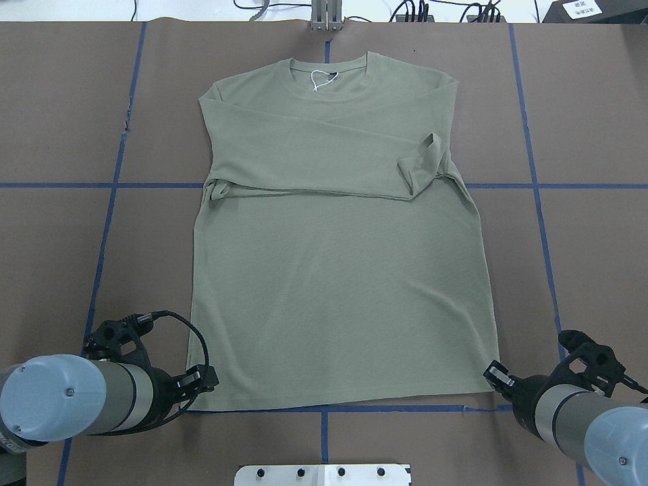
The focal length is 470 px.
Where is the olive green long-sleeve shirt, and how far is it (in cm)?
(368, 278), 83.5 cm
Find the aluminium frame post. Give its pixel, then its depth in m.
(326, 15), 0.989 m
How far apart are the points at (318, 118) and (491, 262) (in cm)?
43.5
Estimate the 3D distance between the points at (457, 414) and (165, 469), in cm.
46.4
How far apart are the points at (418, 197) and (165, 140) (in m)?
0.510
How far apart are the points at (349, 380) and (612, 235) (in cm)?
54.8
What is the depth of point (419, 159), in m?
0.905
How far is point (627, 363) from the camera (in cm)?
79.3
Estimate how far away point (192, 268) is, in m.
0.834
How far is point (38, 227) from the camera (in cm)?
86.0
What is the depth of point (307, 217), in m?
0.871
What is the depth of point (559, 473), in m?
0.730
